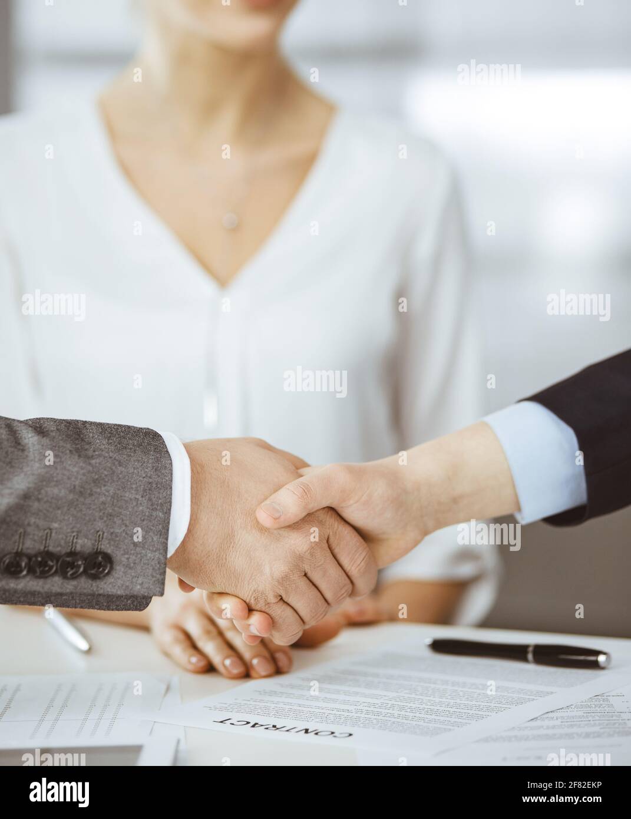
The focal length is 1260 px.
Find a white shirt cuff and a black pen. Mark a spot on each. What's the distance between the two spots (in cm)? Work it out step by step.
White shirt cuff: at (178, 491), depth ≈ 86.8 cm
Black pen: at (525, 653), depth ≈ 88.8 cm
Difference across the image ≈ 26.7 cm
Depth difference = 88.8 - 86.8 = 2.0 cm
Distance = √(difference across the image² + depth difference²) = √(26.7² + 2.0²) = 26.8 cm
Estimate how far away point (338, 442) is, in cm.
131.9
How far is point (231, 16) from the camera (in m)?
1.307
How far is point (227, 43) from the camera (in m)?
1.318
